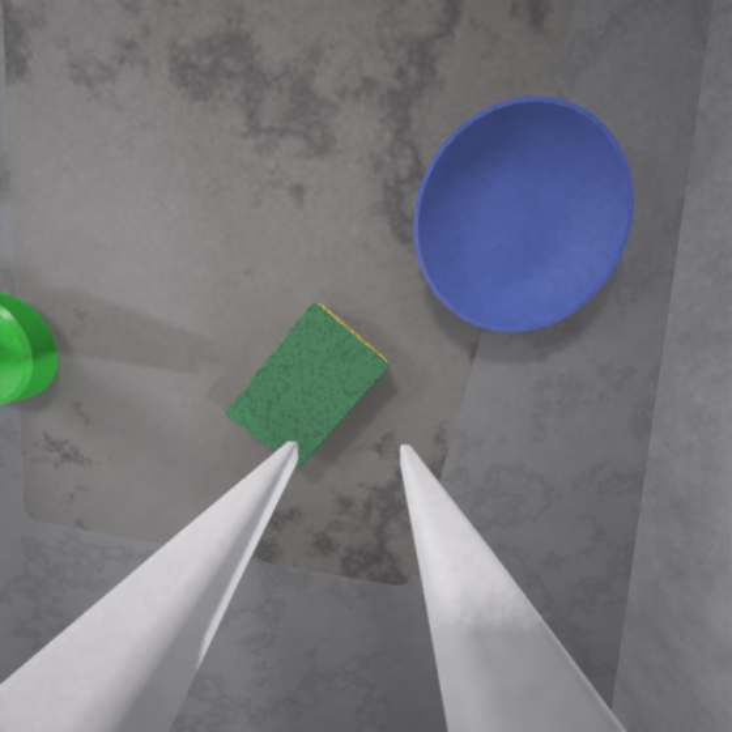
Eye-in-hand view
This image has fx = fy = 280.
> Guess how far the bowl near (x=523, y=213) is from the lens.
201 millimetres.
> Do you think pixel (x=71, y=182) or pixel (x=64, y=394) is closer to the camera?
Pixel (x=71, y=182).
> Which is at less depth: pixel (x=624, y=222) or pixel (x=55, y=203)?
Pixel (x=624, y=222).
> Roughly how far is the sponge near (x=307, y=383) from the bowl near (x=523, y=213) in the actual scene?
199 millimetres.
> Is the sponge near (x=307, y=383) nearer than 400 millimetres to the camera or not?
Yes.
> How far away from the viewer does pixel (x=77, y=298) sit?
220 millimetres.
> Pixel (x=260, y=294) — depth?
218 millimetres.
